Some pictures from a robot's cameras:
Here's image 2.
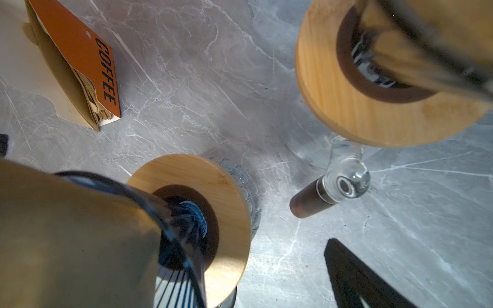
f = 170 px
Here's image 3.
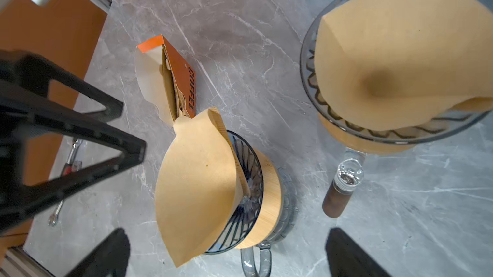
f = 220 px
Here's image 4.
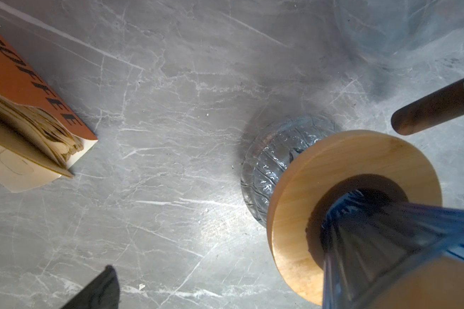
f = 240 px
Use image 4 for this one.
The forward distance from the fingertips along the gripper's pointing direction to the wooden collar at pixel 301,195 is 1.5 in.
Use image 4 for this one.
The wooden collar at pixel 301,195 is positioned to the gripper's right.
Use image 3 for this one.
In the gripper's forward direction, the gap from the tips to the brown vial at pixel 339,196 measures 3.7 in.
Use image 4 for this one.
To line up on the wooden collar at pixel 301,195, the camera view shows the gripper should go up.
